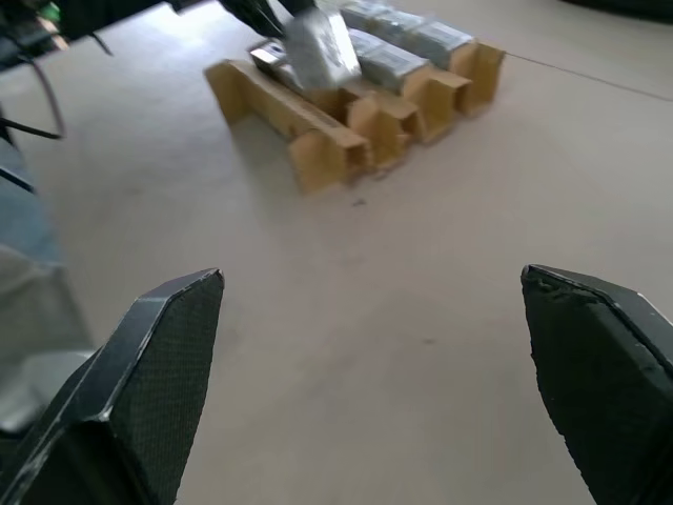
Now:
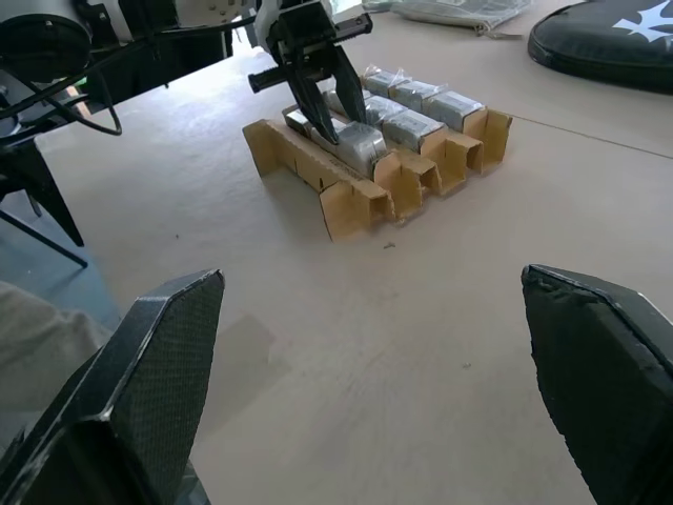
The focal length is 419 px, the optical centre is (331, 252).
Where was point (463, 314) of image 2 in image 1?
[441, 278]
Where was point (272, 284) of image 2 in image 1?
[238, 245]
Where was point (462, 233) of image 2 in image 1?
[445, 186]
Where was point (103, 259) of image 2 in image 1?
[60, 218]
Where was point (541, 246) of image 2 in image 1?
[530, 201]
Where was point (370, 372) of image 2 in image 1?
[338, 344]
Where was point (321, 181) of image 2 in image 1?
[291, 129]
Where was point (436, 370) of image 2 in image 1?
[409, 342]
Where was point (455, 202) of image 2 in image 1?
[440, 151]
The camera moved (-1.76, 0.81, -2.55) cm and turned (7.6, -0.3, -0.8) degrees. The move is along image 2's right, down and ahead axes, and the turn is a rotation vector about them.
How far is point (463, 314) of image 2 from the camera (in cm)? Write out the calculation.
In image 1: (441, 278)
Lens distortion: small
Without the rotation = (441, 278) rotated by (-7.6, 0.3, 0.8) degrees = (445, 336)
Parallax in y = 336 - 314 = 22 px
Pixels from centre = 336 - 252 = 84 px
Depth = (focal length × move down - pixels from centre × move ahead) / parallax = (419 × 0.81 - 84 × (-2.55)) / 22 = (339.39 - (-214.2)) / 22 = 553.59 / 22 = 25.2 cm
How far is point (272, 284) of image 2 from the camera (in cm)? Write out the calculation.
In image 1: (238, 245)
Lens distortion: small
Without the rotation = (238, 245) rotated by (-7.6, 0.3, 0.8) degrees = (239, 299)
Parallax in x = 239 - 272 = -33 px
Pixels from centre = 239 - 331 = -92 px
Depth = (focal length × move right - pixels from centre × move ahead) / parallax = (419 × (-1.76) - (-92) × (-2.55)) / (-33) = (-737.44 - 234.6) / (-33) = -972.04 / (-33) = 29.5 cm
